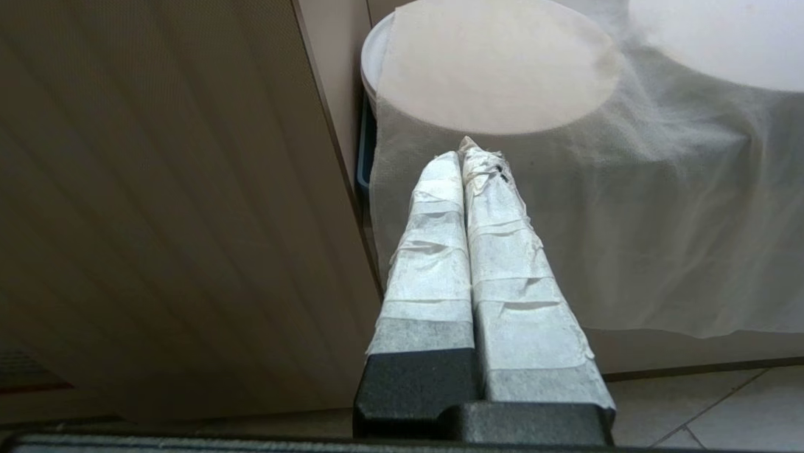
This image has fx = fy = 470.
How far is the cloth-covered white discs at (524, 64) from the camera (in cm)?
41.1
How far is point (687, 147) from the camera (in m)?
0.372
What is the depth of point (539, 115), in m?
0.366
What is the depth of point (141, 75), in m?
0.326
